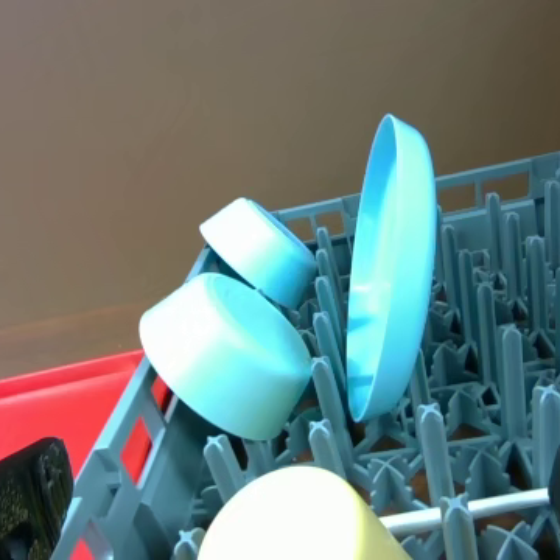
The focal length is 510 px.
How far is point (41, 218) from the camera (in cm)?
61.4
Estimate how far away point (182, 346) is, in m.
0.286
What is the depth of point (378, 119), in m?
0.564
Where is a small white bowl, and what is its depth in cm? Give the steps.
Pixel: (224, 347)
Opposite edges: (170, 295), (288, 414)
Size in pixels = sqrt((288 - 170)^2 + (414 - 295)^2) = 168 px
Physical size ≈ 10.3 cm
Depth = focal length * physical size / size in pixels = 510 * 10.3 / 168 = 31.3 cm
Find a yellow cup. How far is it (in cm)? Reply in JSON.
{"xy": [296, 515], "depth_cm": 16.1}
